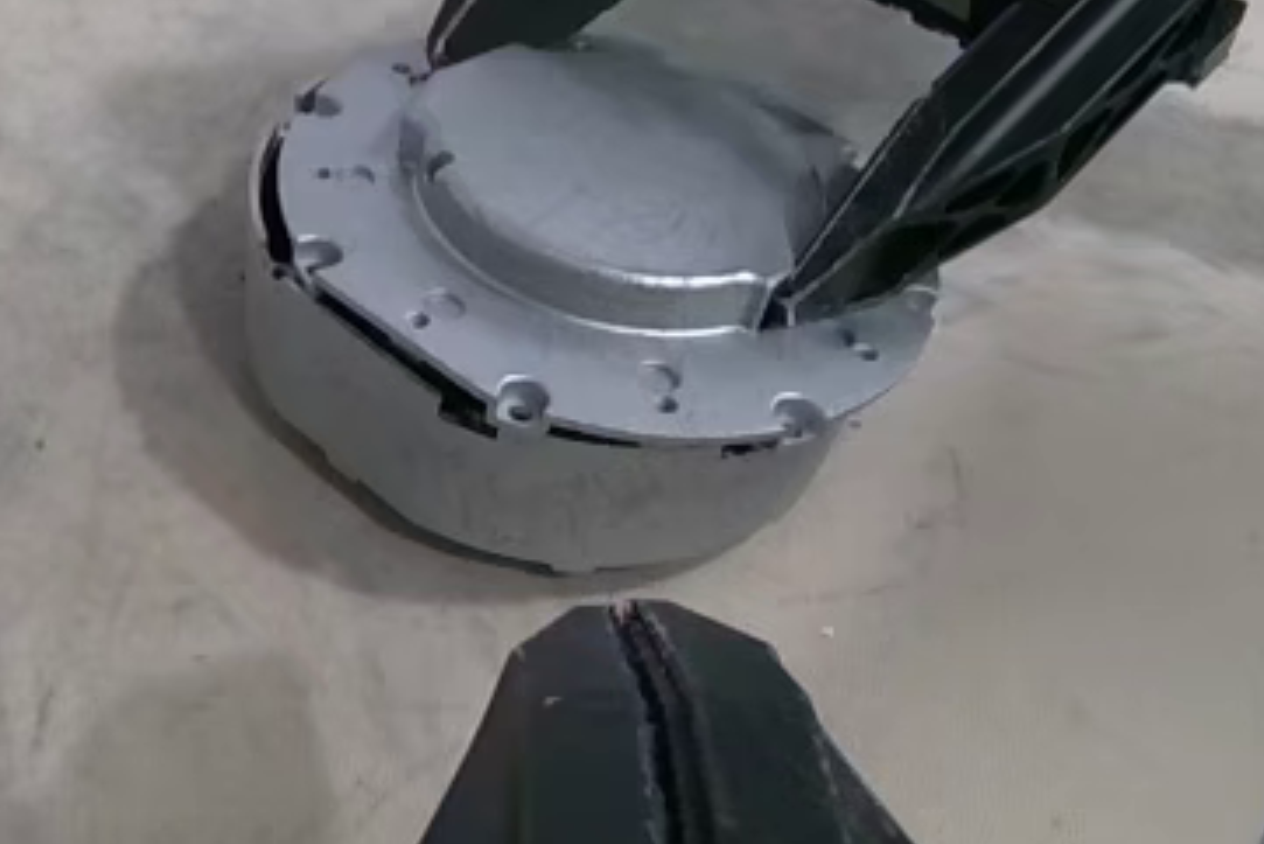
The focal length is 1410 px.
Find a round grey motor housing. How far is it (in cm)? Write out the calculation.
Position in the image: (523, 250)
Opposite edges: (250, 306), (929, 306)
Size in pixels = 929 - 250 = 679 px
True size ≈ 9.4 cm
Depth = focal length · true size / size in pixels = 1410 · 9.4 / 679 = 19.5 cm
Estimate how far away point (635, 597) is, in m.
0.194
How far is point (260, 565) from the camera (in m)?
0.187
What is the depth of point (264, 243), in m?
0.187
